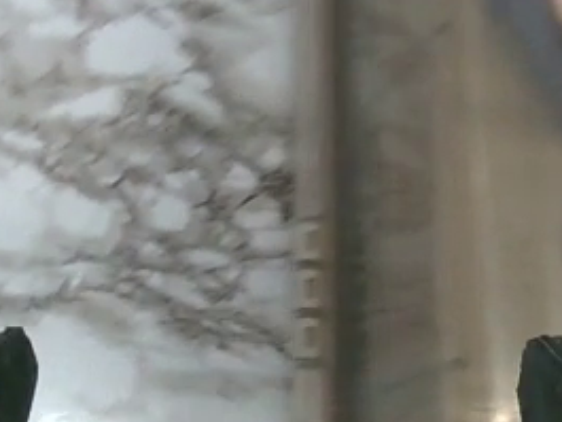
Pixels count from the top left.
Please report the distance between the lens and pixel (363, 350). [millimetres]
About 300 mm from the camera.

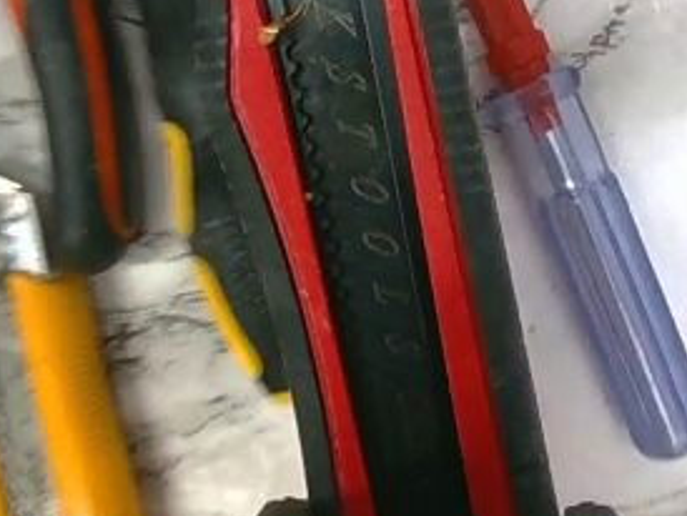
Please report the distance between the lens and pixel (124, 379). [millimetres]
About 196 mm from the camera.

